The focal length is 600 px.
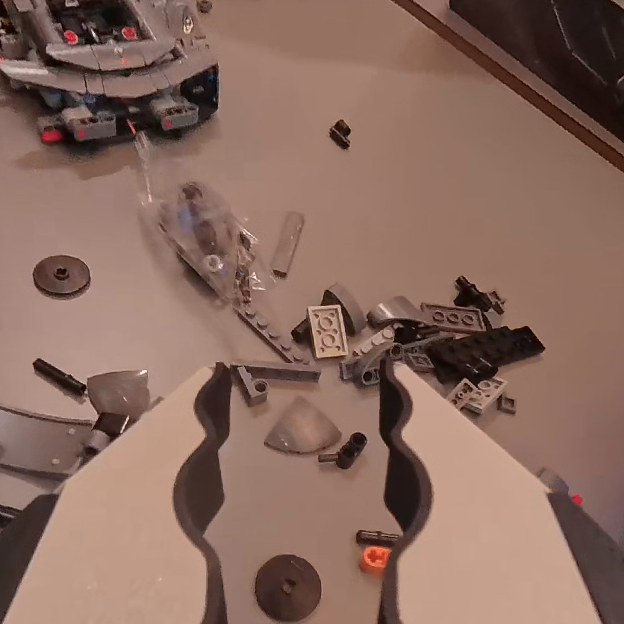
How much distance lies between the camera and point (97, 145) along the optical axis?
1.141 ft

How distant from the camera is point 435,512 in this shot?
0.085 m

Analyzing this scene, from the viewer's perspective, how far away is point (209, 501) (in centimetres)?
10.0

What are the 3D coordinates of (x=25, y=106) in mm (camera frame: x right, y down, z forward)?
(-157, -105, 357)

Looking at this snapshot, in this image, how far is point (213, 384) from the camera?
0.400ft

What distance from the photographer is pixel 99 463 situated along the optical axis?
0.312ft

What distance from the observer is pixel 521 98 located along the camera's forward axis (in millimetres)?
491

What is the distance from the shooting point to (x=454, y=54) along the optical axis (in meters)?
0.517

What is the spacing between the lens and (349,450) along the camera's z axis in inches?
9.44

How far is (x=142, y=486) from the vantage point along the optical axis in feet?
0.294

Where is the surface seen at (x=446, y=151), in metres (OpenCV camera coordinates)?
(0.088, -0.096, 0.421)

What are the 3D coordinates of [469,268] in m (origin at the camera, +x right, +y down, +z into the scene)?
(0.088, -0.018, 0.345)
